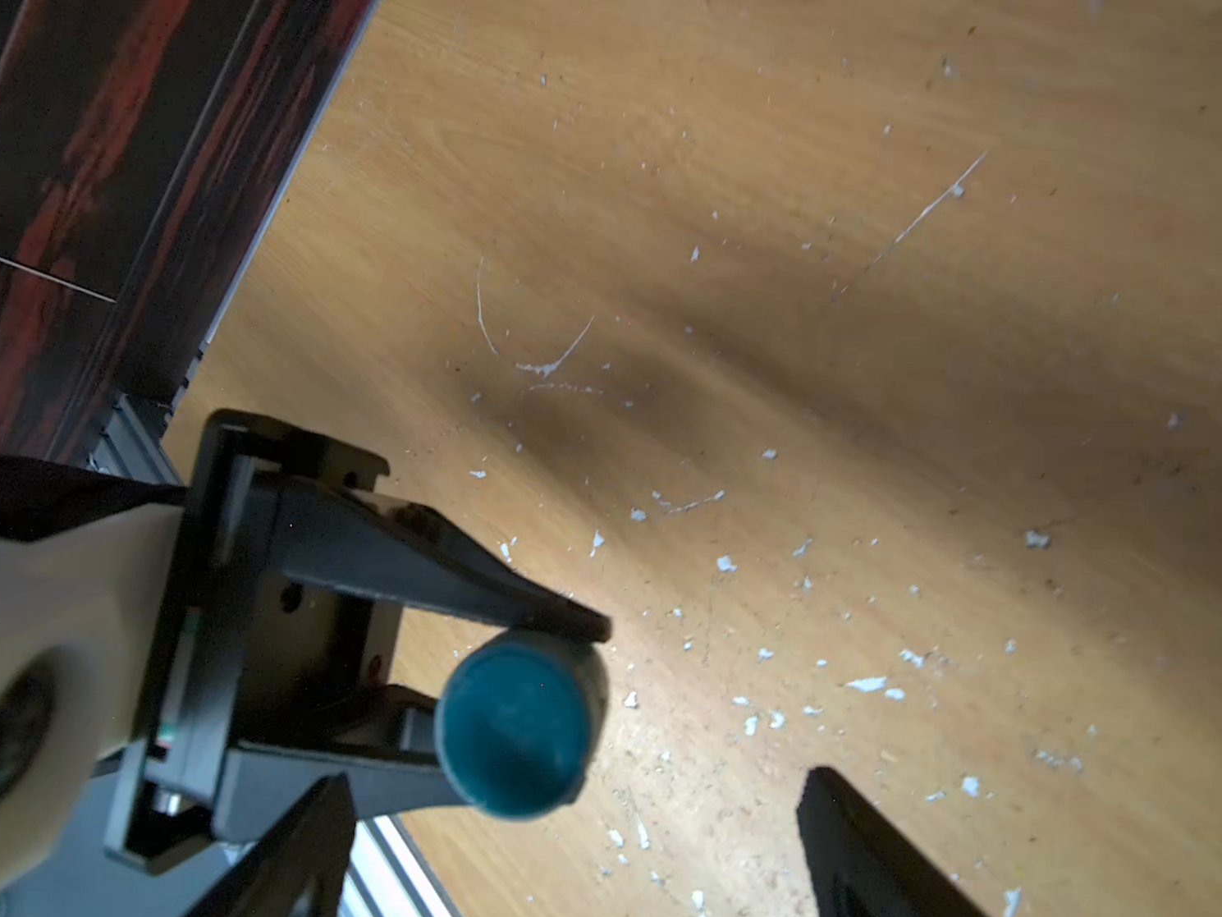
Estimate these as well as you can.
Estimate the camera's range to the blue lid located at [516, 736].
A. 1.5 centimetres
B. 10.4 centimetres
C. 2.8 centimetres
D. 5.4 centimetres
B
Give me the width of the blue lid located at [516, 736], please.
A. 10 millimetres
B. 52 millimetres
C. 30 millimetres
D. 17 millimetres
C
